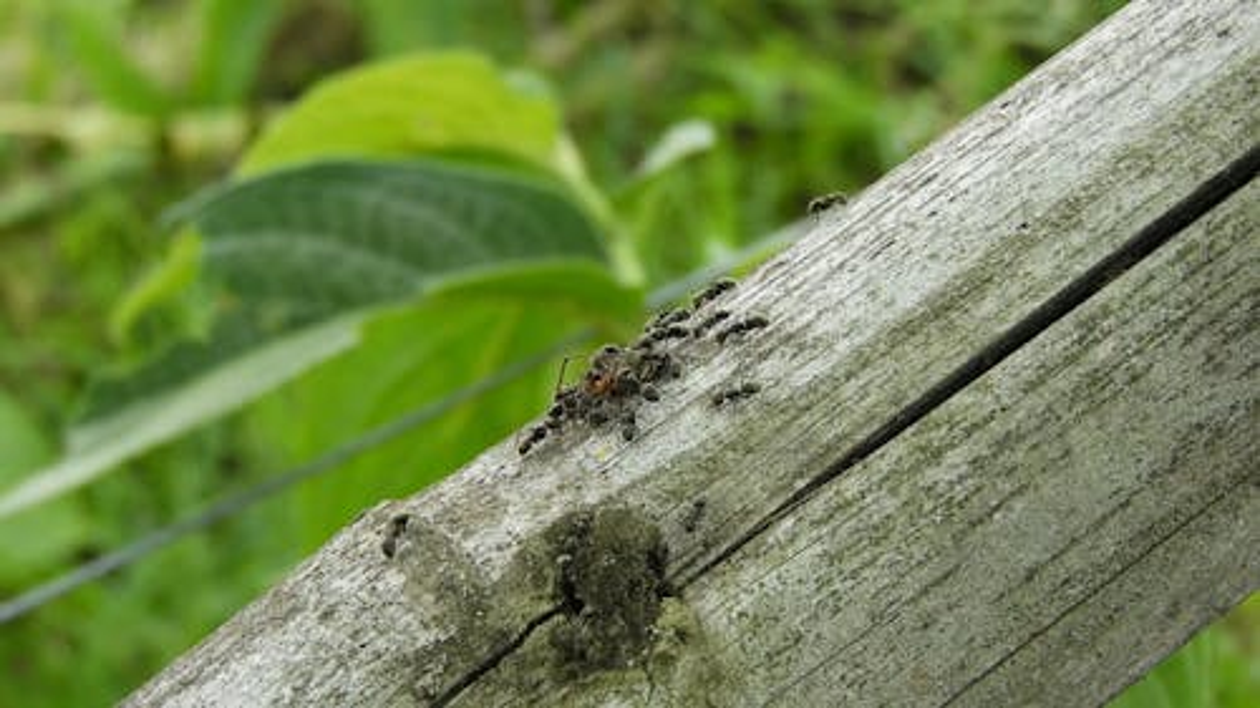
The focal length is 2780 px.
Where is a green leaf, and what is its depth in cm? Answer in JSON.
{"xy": [379, 233], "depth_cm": 40.2}
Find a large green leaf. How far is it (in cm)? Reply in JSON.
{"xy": [404, 386], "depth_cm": 42.6}
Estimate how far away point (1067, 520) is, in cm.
25.8
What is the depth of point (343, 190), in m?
0.394
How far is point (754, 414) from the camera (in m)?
0.259
